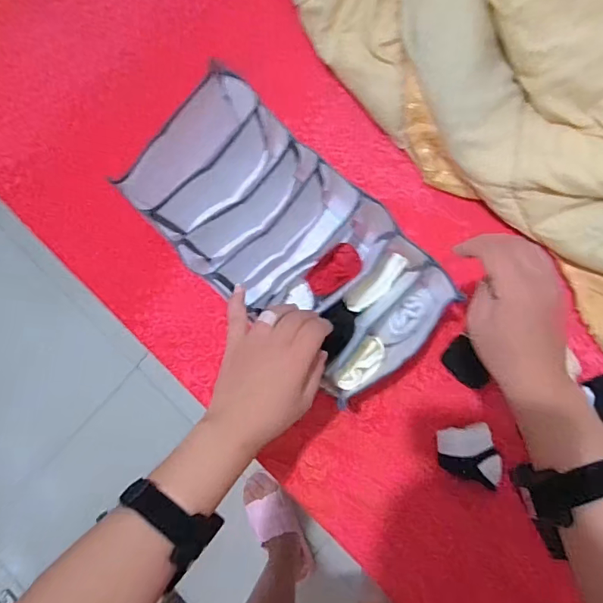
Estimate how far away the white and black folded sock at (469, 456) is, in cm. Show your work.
Edge pixels: (484, 422), (484, 486)
Real size ~ 7.6 cm
Apparent size = 486 - 422 = 64 px
Focal length ~ 460 px
Distance from the camera = focal length * real size / apparent size = 460 * 7.6 / 64 = 54.6 cm
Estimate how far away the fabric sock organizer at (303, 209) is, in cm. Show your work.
Edge pixels: (164, 125), (415, 353)
Real size ~ 39.8 cm
Apparent size = sqrt((415 - 164)**2 + (353 - 125)**2) = 339 px
Distance from the camera = focal length * real size / apparent size = 460 * 39.8 / 339 = 54.0 cm
